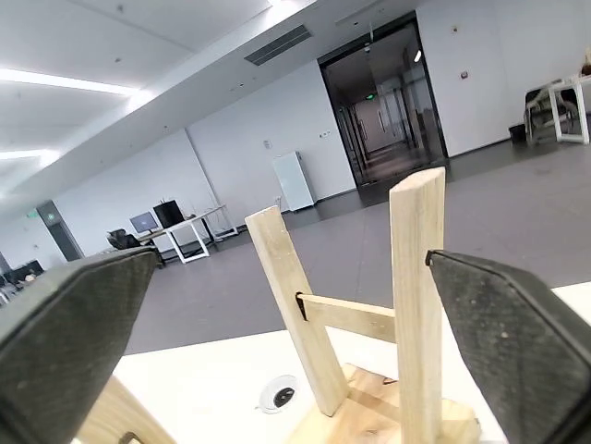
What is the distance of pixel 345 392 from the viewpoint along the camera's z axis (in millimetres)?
286

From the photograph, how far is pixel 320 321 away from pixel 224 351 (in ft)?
1.094

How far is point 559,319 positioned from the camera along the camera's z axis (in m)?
0.051

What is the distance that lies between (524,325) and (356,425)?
250 mm

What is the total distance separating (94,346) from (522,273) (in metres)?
0.098

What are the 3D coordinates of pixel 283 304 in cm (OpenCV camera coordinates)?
(-0.9, 5.7, 24.1)

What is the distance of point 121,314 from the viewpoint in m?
0.075

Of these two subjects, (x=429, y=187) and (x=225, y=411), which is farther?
(x=225, y=411)

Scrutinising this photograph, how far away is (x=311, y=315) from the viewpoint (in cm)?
24.0

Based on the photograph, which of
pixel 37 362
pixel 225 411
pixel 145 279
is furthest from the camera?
pixel 225 411

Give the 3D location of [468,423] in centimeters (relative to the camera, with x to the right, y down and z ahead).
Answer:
(14.3, 15.1, 22.9)

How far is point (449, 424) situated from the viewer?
234mm

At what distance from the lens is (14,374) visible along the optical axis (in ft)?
0.147

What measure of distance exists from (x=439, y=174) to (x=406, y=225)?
0.034 m

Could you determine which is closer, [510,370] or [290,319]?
[510,370]

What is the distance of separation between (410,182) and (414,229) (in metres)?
0.025

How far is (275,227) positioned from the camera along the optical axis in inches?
9.23

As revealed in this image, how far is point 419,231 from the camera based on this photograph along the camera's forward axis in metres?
0.142

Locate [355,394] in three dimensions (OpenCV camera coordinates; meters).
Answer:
(0.063, 0.158, 0.285)

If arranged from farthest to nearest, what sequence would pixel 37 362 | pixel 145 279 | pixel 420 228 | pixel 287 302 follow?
pixel 287 302
pixel 420 228
pixel 145 279
pixel 37 362

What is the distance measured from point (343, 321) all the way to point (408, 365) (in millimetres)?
56

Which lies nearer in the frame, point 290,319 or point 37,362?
point 37,362

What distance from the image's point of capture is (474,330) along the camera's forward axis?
0.071 meters
